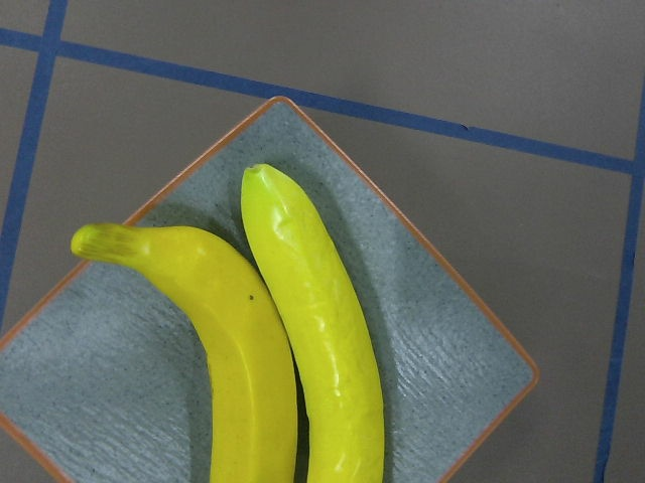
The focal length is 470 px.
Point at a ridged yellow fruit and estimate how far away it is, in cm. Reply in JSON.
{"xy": [298, 261], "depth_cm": 22.5}
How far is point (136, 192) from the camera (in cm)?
29.2
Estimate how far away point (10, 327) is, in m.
0.280
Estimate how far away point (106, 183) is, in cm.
29.0
